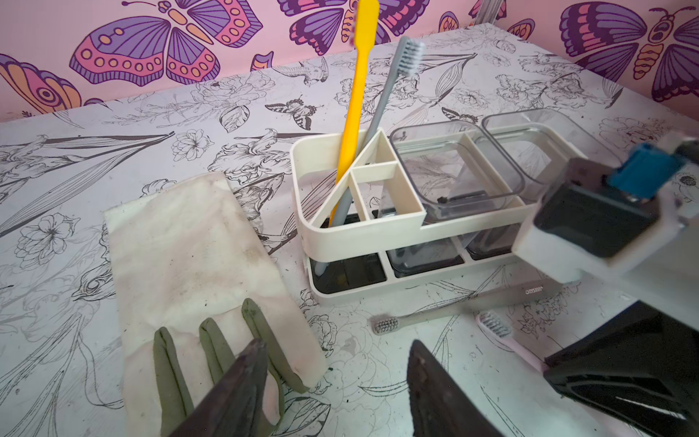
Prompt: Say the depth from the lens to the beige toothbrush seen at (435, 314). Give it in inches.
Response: 8.4 inches from the camera.

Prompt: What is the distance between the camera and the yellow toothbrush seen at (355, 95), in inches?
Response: About 6.3 inches.

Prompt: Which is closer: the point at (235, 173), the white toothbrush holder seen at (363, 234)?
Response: The white toothbrush holder seen at (363, 234) is nearer.

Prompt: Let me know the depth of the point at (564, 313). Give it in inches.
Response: The point at (564, 313) sits about 8.7 inches away.

